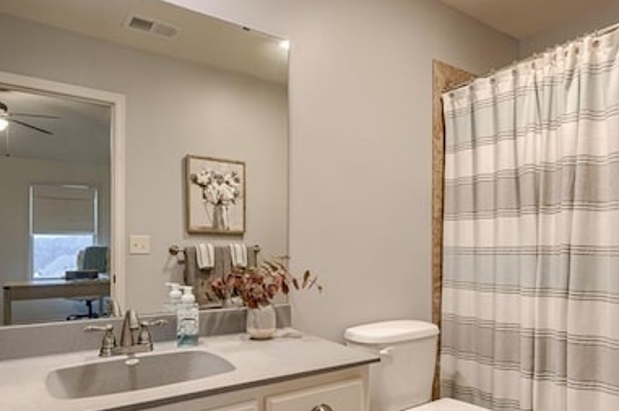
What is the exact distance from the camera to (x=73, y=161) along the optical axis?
151 centimetres

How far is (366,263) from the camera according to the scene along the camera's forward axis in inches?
79.8

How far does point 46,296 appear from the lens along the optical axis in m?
1.40

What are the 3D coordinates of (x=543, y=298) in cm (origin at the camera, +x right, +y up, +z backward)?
(98, -39, -179)

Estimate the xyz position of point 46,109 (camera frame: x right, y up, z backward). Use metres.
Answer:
(-0.81, 0.29, -1.47)

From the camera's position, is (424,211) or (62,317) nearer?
(62,317)

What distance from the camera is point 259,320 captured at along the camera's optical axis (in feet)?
5.16

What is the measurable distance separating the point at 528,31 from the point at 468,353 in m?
1.97

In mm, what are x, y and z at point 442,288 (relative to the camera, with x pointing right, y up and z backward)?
(695, -437, -2255)

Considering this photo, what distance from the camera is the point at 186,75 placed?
1724 mm

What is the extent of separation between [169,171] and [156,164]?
0.16ft

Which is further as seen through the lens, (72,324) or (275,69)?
(275,69)

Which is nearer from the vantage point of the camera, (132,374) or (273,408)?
(273,408)

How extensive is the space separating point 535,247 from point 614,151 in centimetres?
47

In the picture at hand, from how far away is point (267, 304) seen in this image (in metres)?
1.61

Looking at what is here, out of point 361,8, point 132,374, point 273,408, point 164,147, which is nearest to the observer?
point 273,408

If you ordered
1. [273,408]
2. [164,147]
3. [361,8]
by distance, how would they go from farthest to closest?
[361,8] > [164,147] > [273,408]

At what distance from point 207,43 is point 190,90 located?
19 centimetres

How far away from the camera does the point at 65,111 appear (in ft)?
4.94

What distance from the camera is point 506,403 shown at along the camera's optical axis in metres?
1.88

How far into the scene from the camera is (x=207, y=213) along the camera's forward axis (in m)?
1.72

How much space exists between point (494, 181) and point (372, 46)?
84 cm

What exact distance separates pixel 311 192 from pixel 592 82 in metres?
1.17
